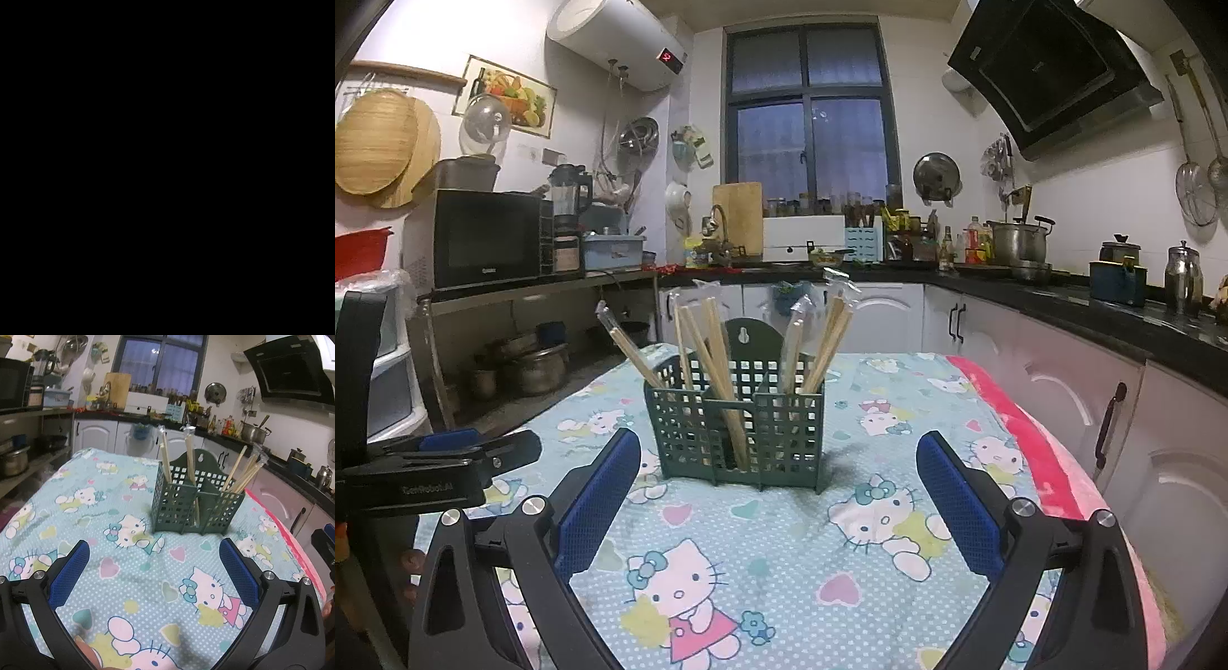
How far apart, point to point, are the teal cartoon-cat tablecloth at (106, 567) and the spot at pixel (239, 435)?
Answer:
Around 70.0 in, point to point.
The teal cartoon-cat tablecloth at (106, 567) — depth?
Answer:
Around 8.1 in.
depth of the spot at pixel (239, 435)
Answer:
It's roughly 59.4 in from the lens.
